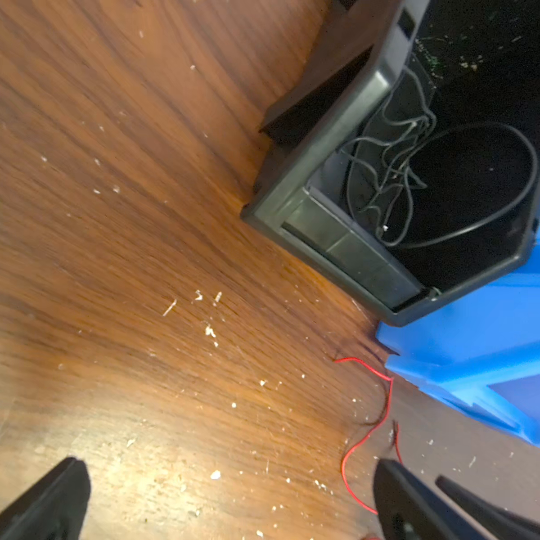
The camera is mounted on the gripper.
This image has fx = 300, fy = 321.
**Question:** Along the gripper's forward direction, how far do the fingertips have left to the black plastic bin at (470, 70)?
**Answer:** 178 millimetres

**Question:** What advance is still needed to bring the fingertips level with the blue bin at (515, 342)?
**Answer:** 54 millimetres

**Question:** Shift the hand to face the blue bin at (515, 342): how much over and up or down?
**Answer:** 135 millimetres right and 6 millimetres up

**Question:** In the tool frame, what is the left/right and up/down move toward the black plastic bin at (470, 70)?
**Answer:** 160 millimetres right and 121 millimetres up

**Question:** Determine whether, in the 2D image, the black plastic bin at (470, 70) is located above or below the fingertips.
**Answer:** above

